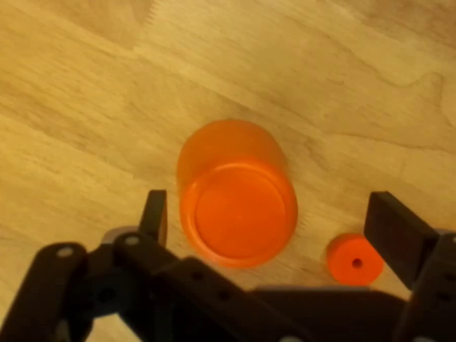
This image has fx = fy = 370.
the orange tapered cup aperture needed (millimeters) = 54
